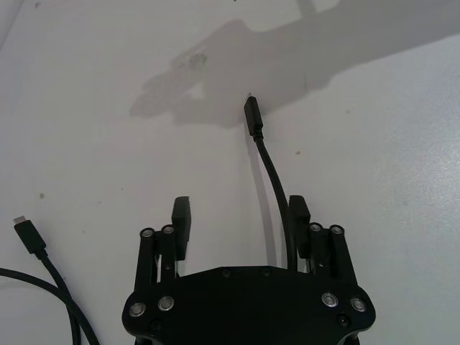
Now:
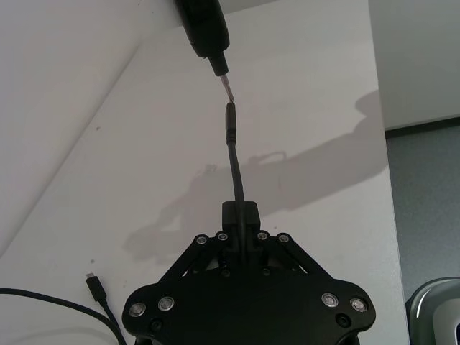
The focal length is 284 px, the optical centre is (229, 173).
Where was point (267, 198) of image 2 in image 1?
[283, 99]
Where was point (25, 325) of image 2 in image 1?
out of view
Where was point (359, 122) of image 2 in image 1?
out of view
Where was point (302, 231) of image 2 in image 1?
[339, 151]
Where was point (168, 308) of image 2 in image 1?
on the gripper
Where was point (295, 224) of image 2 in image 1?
[328, 141]
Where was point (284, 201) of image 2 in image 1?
[311, 105]
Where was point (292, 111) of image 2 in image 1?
out of view
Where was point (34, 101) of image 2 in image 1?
out of view
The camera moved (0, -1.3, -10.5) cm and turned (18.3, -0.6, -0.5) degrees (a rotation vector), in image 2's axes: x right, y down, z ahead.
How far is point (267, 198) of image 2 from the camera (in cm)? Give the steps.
Match in image 1: (283, 99)
Lens distortion: small
Without the rotation = (283, 99) rotated by (-18.3, 0.6, 0.5) degrees = (285, 192)
Disparity in x = 285 - 267 = 18 px
Pixels from centre = 285 - 229 = 56 px
Depth = (focal length * move right - pixels from centre * move ahead) / disparity = (284 * 0 - 56 * (-10.5)) / 18 = (0 - (-588)) / 18 = 588 / 18 = 32.7 cm
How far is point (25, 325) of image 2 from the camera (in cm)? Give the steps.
Match in image 1: out of view, so can't triangulate
Depth: about 31.9 cm
